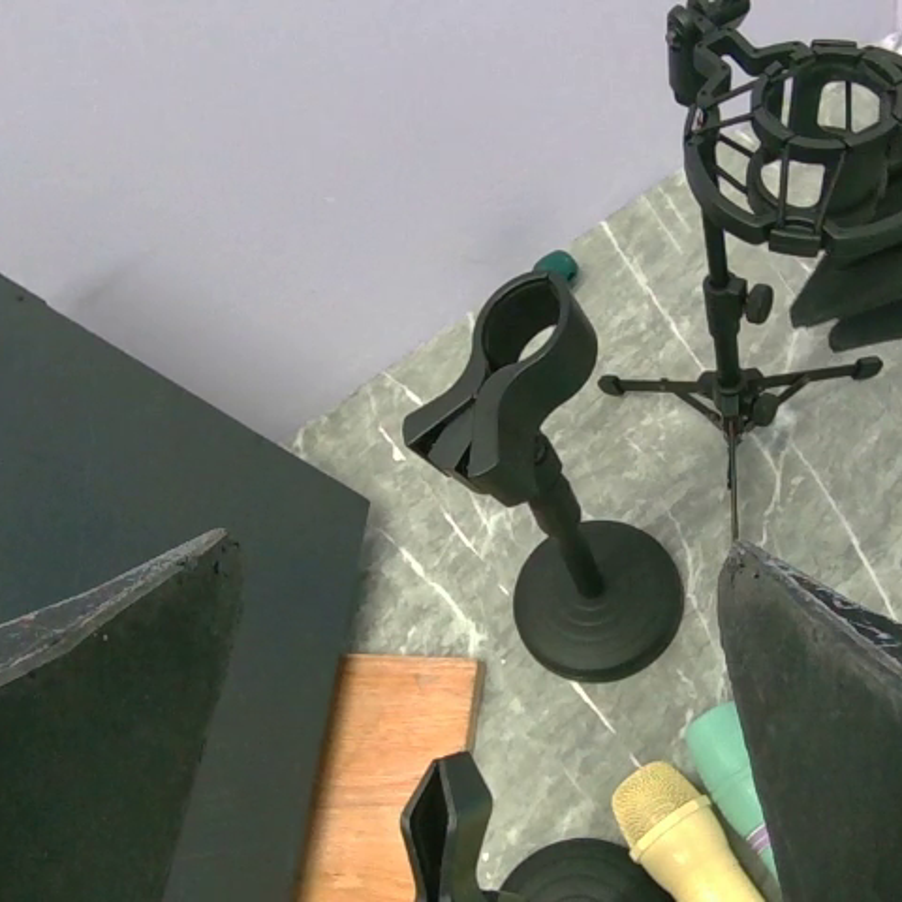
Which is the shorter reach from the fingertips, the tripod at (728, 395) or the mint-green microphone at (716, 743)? mint-green microphone
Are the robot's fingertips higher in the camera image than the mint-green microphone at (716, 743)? yes
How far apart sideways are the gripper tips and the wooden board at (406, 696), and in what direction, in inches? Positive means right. -2.5
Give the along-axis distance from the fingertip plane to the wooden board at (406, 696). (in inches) 4.9
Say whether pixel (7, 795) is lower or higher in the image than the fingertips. lower
